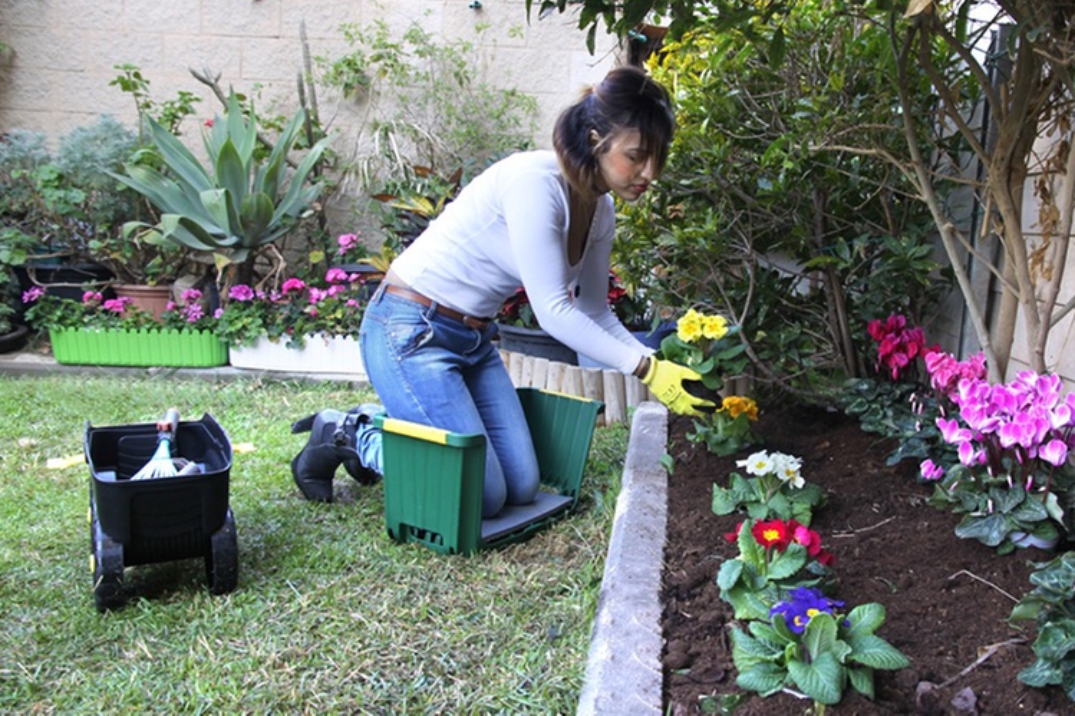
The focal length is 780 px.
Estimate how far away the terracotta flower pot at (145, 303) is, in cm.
457.8
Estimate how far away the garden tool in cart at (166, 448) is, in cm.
200.4
